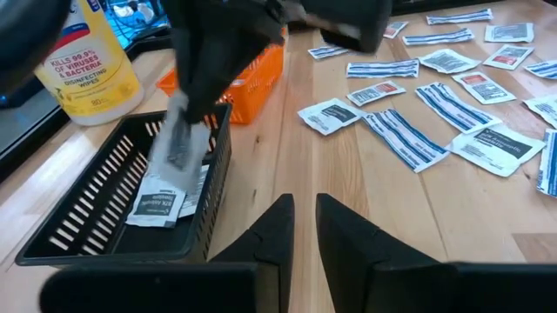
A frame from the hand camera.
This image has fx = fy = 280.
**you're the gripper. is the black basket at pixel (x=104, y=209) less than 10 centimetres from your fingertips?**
nope

